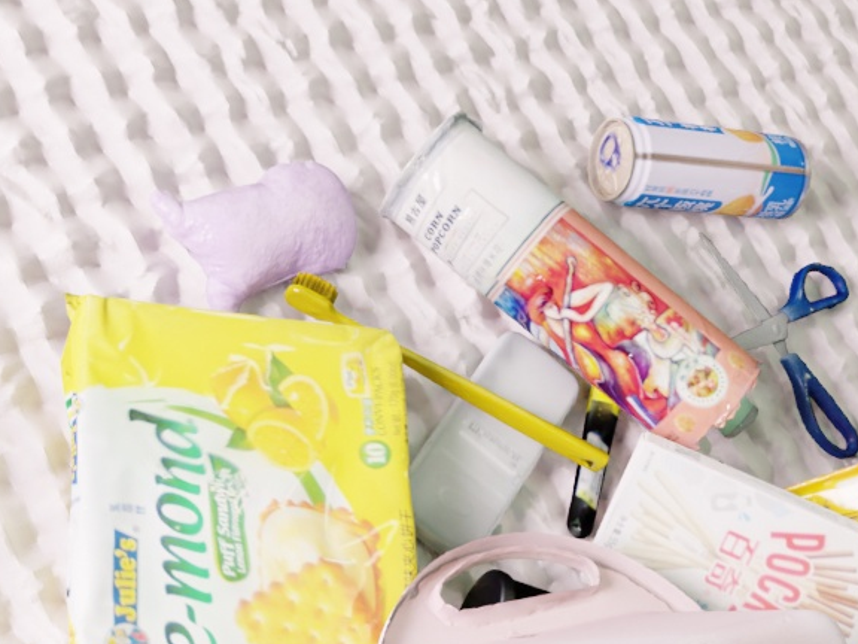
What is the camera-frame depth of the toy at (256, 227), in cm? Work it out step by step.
Edge pixels: (186, 251), (346, 189)
Physical size across the view: about 8.8 cm
Size in the image = sqrt((346 - 186)^2 + (251 - 189)^2) = 172 px
Focal length: about 1370 px
Depth = focal length * physical size / size in the image = 1370 * 8.8 / 172 = 70.1 cm
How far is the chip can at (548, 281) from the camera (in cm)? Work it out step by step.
Edge pixels: (416, 156), (731, 416)
Physical size across the view: about 22.2 cm
Size in the image = sqrt((731 - 416)^2 + (416 - 156)^2) = 408 px
Depth = focal length * physical size / size in the image = 1370 * 22.2 / 408 = 74.5 cm
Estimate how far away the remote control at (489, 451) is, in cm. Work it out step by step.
Edge pixels: (547, 350), (423, 544)
Physical size across the view: about 12.2 cm
Size in the image = sqrt((547 - 423)^2 + (544 - 350)^2) = 230 px
Depth = focal length * physical size / size in the image = 1370 * 12.2 / 230 = 72.7 cm
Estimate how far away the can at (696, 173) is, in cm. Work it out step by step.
Edge pixels: (589, 157), (807, 181)
Physical size across the view: about 13.5 cm
Size in the image = sqrt((807 - 589)^2 + (181 - 157)^2) = 219 px
Depth = focal length * physical size / size in the image = 1370 * 13.5 / 219 = 84.5 cm
